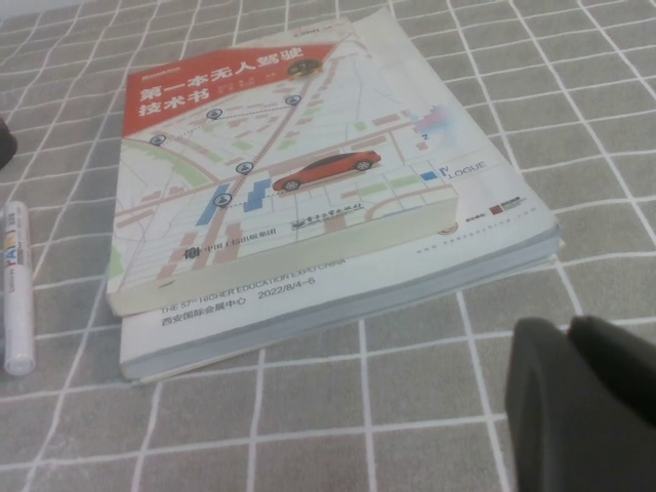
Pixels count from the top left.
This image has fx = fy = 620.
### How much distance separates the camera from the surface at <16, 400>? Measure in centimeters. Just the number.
29.9

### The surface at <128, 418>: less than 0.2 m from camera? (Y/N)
N

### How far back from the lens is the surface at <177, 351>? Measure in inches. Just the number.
11.2

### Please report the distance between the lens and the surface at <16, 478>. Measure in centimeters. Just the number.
26.6

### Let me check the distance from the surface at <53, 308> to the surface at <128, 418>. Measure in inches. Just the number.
3.9

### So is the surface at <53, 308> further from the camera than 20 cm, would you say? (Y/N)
Y

